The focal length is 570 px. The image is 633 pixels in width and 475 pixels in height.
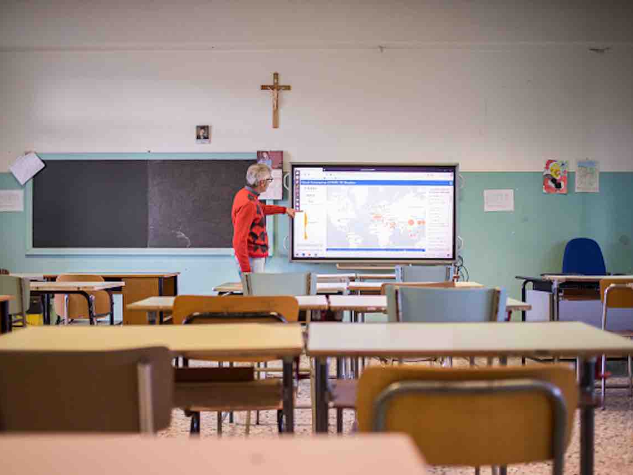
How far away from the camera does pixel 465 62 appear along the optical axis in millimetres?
5806

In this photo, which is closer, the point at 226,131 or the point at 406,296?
the point at 406,296

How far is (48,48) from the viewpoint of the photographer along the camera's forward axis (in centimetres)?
586

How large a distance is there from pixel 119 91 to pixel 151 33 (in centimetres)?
66

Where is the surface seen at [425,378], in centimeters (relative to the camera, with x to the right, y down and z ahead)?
(20, 26, 104)

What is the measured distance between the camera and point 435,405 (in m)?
1.04

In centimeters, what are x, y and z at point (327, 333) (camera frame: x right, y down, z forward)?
(3, 28, 166)

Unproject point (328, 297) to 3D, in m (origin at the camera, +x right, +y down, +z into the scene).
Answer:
(0.06, 0.29, 2.84)

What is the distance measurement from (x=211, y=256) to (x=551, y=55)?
13.1ft

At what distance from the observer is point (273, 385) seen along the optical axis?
1978mm

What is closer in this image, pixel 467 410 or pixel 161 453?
pixel 161 453

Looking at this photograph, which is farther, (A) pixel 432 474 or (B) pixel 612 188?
(B) pixel 612 188

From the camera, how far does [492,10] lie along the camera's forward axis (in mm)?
5774

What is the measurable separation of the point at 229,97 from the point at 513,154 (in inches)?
115

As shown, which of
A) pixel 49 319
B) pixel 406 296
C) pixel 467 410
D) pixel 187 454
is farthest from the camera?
pixel 49 319

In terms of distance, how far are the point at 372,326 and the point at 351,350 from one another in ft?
1.47

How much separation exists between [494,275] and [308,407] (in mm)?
3279

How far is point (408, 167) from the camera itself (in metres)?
5.67

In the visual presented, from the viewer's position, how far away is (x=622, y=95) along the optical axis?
229 inches

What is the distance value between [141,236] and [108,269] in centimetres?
47

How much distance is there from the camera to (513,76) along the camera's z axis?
19.1ft

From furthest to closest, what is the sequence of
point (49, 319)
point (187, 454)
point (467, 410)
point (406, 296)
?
1. point (49, 319)
2. point (406, 296)
3. point (467, 410)
4. point (187, 454)

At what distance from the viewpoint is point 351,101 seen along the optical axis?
19.0 feet
